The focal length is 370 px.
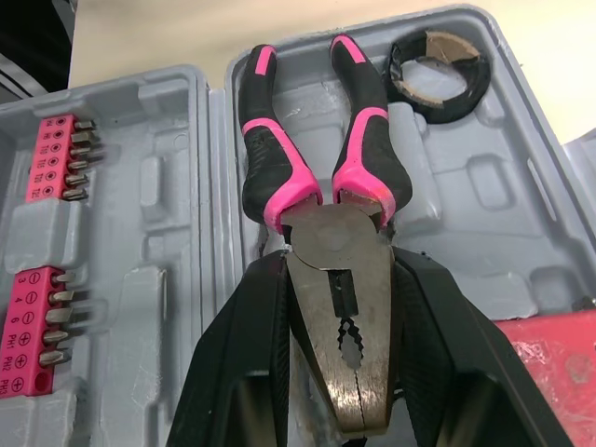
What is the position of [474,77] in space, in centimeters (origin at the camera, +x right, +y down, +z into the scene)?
(7.4, -6.3, 15.4)

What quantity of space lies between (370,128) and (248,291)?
0.07 metres

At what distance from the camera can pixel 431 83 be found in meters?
0.16

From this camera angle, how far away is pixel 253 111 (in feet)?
0.42

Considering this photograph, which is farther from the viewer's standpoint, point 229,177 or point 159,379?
point 229,177

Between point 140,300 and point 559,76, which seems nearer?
point 140,300

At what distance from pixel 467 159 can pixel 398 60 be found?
0.05 metres

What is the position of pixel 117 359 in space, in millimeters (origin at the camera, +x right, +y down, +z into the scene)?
(-64, 47, 126)

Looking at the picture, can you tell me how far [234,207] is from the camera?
0.14 meters

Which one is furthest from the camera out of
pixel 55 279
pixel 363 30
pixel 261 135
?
pixel 363 30

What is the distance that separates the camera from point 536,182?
13.2cm

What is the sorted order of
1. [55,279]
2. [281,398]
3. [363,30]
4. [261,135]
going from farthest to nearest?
[363,30] → [55,279] → [261,135] → [281,398]

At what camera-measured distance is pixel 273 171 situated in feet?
0.34

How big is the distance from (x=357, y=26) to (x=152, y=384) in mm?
168

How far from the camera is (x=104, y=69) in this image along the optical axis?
8.33 inches

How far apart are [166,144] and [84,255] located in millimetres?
61

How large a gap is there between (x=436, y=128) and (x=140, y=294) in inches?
5.29

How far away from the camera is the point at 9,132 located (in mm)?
182

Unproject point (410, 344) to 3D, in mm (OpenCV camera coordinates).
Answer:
(23, 24, 75)

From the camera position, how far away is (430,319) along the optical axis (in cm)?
6.6

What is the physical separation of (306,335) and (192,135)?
0.11 m

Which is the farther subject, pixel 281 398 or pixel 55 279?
pixel 55 279

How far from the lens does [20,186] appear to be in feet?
0.57
